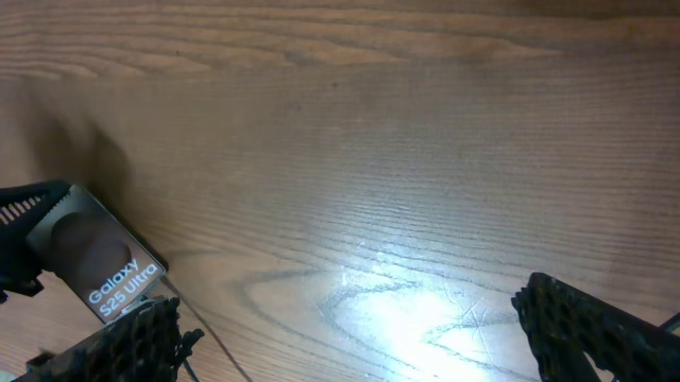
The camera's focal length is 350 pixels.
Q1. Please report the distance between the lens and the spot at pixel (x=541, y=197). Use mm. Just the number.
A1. 245

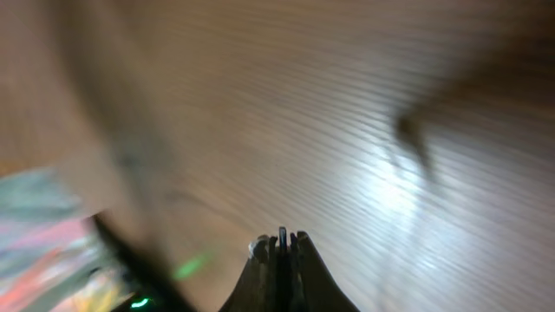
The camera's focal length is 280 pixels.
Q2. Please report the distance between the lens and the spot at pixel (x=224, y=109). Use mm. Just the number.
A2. 182

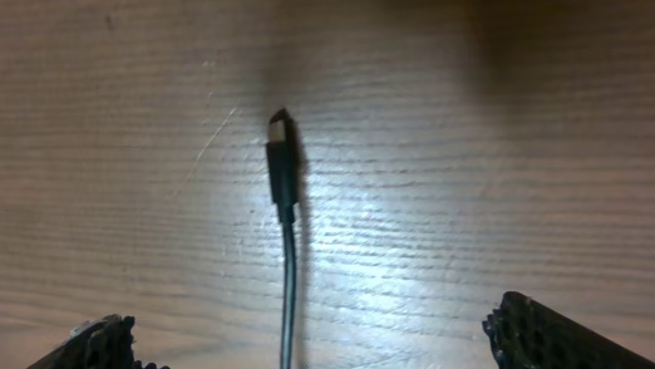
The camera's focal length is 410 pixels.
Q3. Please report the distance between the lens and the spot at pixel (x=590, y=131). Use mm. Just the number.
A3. 135

